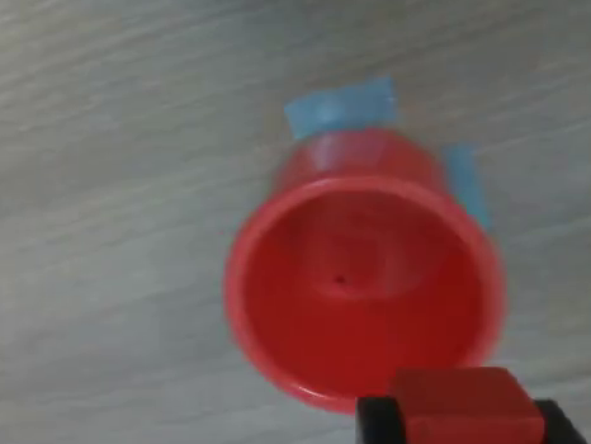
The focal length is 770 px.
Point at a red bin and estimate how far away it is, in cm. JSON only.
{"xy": [362, 275], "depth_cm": 33.6}
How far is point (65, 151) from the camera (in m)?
0.332
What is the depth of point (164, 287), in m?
0.354
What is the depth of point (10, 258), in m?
0.354
